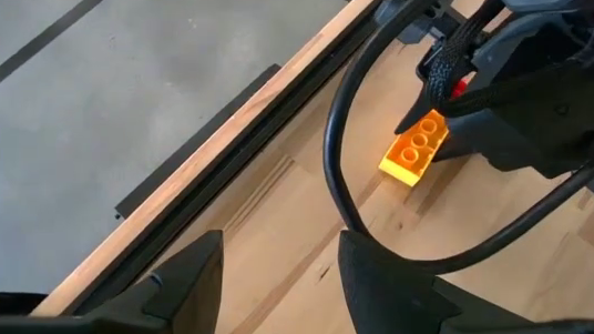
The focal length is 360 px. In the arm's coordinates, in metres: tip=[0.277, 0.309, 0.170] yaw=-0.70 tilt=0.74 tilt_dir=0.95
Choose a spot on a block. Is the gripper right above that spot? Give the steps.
Block: at (414, 150)
Spot straight below the gripper: (287, 298)
Gap right in the image: about 0.107 m
Gap up in the image: about 0.111 m
Image right, in the arm's axes = (cos(yaw), sin(yaw)) = (cos(-0.70), sin(-0.70)) = (0.765, -0.644)
Image up, in the arm's axes = (-sin(yaw), cos(yaw)) = (0.644, 0.765)
Move = gap right * image right + gap up * image up = 0.107 * (0.765, -0.644) + 0.111 * (0.644, 0.765) = (0.153, 0.016) m
New position = tip + move = (0.277, 0.309) + (0.153, 0.016) = (0.430, 0.325) m
Distance to move = sqrt(0.153^2 + 0.016^2) = 0.154 m
Lined up (within 0.02 m)? 0.154 >= 0.02, so no
